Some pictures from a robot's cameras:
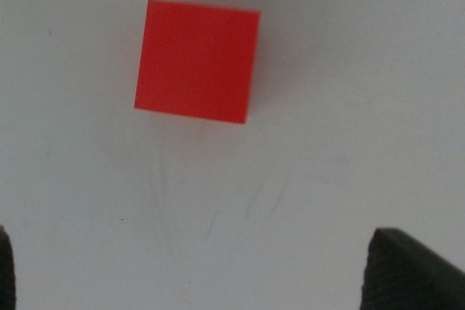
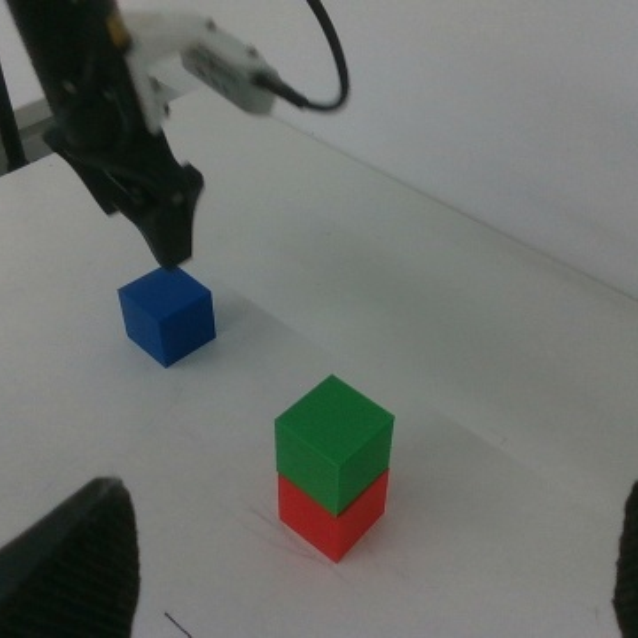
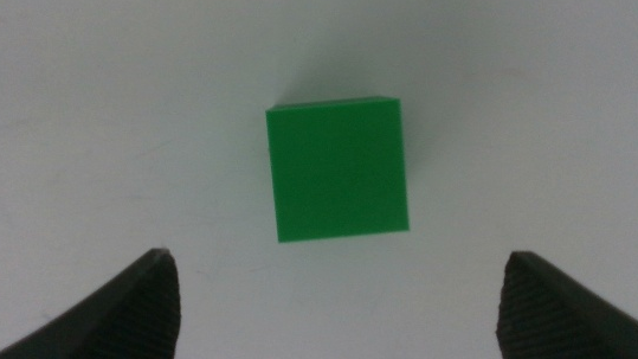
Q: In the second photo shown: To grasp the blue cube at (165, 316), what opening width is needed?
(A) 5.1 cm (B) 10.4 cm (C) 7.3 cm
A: (C)
